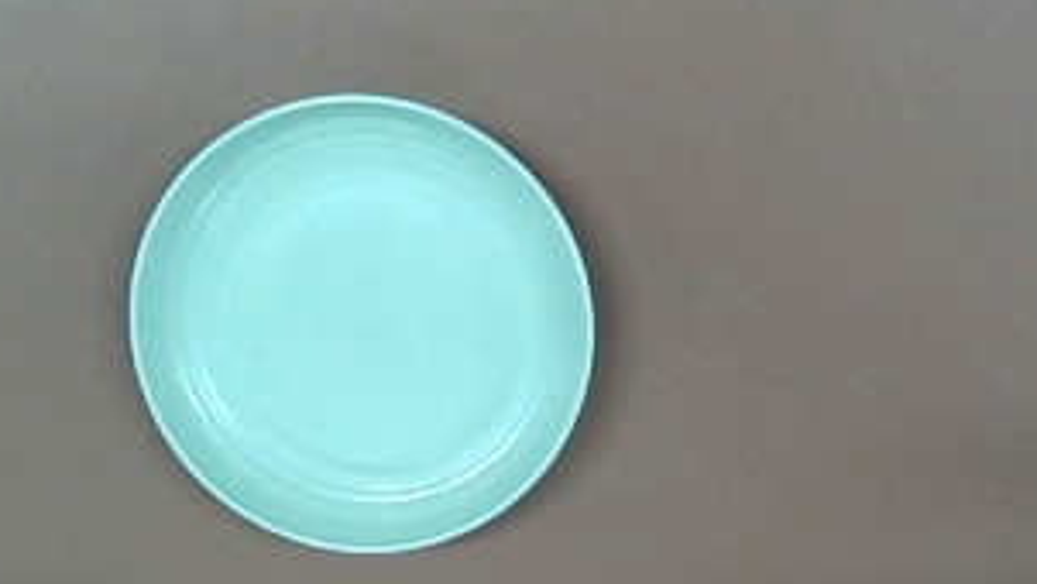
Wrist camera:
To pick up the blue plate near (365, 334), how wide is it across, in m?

0.199 meters

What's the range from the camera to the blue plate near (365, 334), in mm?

590 millimeters

